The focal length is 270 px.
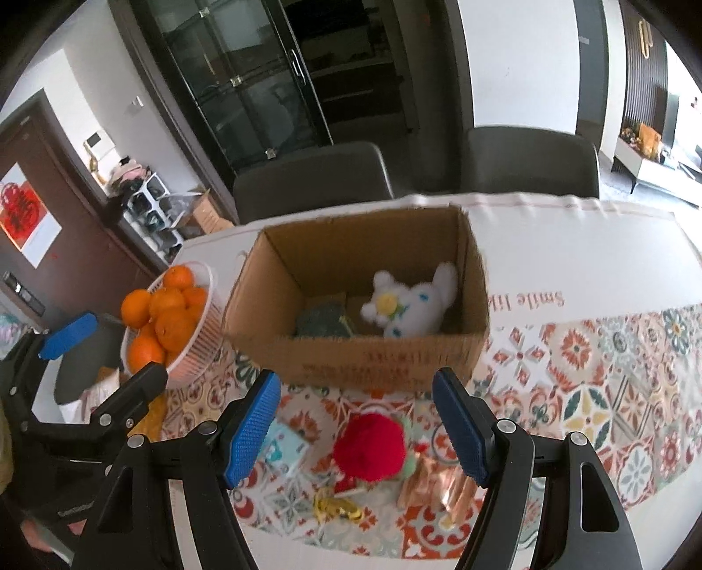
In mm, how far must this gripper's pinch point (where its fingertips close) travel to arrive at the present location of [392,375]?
126

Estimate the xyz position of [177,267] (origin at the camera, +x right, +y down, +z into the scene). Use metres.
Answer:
(-0.347, -0.068, 0.442)

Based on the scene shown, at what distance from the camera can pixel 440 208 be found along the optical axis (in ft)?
0.823

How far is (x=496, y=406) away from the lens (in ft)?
0.877

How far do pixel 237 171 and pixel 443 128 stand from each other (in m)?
1.261

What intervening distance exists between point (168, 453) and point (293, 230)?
27.0 cm

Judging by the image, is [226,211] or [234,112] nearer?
[234,112]

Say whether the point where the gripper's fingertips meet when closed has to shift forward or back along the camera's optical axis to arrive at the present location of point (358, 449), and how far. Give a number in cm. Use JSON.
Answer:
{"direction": "forward", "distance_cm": 9.2}

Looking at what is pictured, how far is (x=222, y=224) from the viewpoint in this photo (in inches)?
63.63

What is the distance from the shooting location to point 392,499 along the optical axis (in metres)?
0.239

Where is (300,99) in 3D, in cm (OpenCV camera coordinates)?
(-27.2, -101.2, 105.3)

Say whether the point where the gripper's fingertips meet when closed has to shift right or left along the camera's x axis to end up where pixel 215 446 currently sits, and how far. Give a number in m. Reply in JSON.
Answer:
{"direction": "left", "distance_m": 0.046}

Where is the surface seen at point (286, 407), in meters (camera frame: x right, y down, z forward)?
(-0.091, 0.140, 0.333)

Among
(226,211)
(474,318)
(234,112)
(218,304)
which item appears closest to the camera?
(474,318)

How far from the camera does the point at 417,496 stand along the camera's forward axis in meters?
0.219

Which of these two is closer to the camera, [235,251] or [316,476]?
[316,476]

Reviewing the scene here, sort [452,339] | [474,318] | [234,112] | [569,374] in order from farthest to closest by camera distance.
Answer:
[234,112] > [569,374] > [474,318] > [452,339]

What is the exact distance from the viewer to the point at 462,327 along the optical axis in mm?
297

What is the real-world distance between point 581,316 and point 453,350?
0.908 ft

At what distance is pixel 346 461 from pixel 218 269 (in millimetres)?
484

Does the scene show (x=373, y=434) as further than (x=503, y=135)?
No

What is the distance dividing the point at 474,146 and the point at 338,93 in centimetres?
280.2

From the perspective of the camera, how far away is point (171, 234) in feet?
4.905

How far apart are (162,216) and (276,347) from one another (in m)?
1.745

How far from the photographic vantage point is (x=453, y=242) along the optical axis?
281 mm

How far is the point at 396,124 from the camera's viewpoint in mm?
2421

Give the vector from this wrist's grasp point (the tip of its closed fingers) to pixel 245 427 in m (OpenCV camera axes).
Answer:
(-0.038, 0.006, -0.051)
